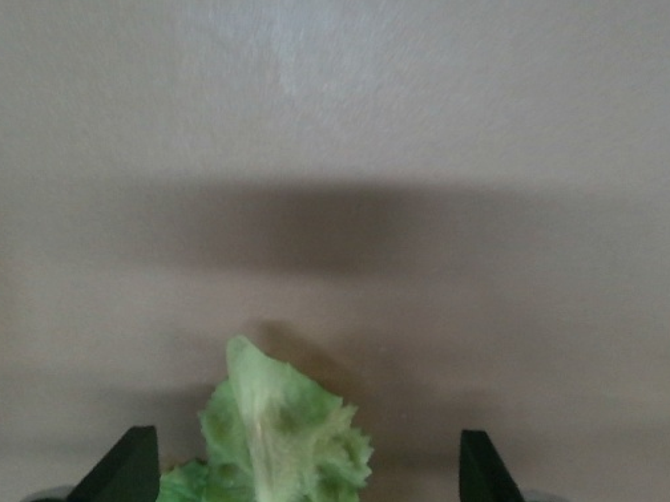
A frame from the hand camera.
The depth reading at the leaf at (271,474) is 17 cm.
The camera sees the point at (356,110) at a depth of 16 cm.
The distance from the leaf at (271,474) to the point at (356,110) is 12 cm.
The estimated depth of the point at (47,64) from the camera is 16 cm.
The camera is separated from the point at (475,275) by 17 cm.
